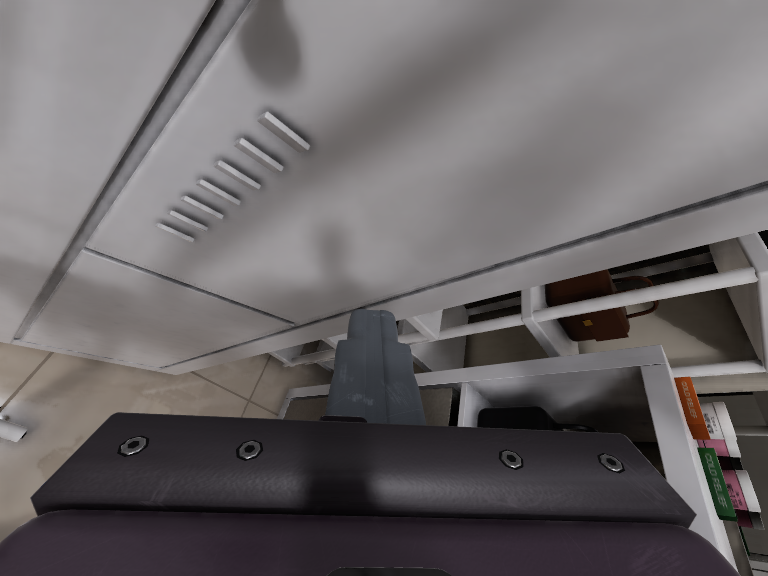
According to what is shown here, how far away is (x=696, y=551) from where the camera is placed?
0.054 m

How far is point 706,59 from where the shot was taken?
0.511 ft

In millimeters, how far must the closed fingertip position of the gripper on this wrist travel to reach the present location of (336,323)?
347

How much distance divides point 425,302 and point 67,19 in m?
0.352

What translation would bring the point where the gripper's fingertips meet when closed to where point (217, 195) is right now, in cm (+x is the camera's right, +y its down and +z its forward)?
(-11.7, -8.7, 9.2)

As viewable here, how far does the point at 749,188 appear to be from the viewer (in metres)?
0.230

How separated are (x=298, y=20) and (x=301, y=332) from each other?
45.1cm

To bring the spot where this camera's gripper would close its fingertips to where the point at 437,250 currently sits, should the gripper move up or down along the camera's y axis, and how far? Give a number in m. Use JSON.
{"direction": "up", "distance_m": 0.053}

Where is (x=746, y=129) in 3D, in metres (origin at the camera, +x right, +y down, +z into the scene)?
(0.195, -0.085, 0.186)

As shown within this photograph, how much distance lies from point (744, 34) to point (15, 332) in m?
1.011

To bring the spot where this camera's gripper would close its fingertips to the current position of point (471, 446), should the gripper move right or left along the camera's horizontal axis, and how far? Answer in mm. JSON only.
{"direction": "right", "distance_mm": 24}

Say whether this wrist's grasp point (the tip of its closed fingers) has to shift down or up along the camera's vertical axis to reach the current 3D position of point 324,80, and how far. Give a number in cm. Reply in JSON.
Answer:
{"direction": "up", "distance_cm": 12.4}

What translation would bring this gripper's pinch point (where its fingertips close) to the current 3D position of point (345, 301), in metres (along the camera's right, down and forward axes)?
(-0.042, -0.002, 0.265)

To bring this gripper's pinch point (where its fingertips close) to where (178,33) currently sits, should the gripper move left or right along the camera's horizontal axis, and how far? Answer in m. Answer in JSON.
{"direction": "left", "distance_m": 0.089}

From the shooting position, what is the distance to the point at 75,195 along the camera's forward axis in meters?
0.271

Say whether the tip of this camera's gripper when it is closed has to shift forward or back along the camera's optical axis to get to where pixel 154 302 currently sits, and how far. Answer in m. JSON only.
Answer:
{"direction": "forward", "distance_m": 0.308}

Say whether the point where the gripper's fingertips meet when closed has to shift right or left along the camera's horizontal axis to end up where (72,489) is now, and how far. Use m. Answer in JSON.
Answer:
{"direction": "left", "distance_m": 0.043}

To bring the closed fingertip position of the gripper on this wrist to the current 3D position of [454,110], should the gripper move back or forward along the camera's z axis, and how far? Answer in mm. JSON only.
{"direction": "forward", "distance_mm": 23}

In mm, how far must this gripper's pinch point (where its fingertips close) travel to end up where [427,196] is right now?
126

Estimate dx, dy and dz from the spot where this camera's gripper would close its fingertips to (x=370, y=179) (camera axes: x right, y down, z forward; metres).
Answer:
(-0.003, -0.093, 0.074)
